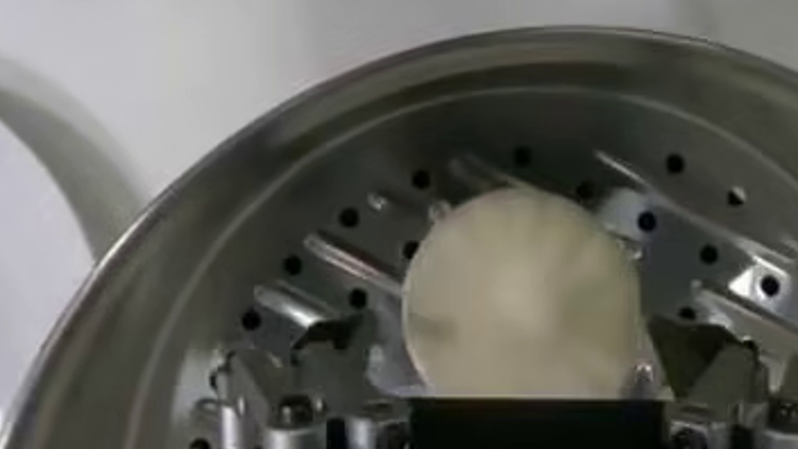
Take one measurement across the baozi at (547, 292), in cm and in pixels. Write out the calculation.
Real span ≈ 7.7 cm
Endpoints: (402, 292), (638, 292)
Span in the image = 638 − 402 = 236 px
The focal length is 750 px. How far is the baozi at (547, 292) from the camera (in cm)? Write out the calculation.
Distance from the camera = focal length × real span ÷ span in the image = 750 × 7.7 ÷ 236 = 24.5 cm
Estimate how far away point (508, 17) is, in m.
0.414
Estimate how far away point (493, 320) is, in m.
0.242
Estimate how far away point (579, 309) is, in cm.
24.1
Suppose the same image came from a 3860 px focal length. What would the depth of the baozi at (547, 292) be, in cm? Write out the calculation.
Distance from the camera = focal length × real span ÷ span in the image = 3860 × 7.7 ÷ 236 = 125.9 cm
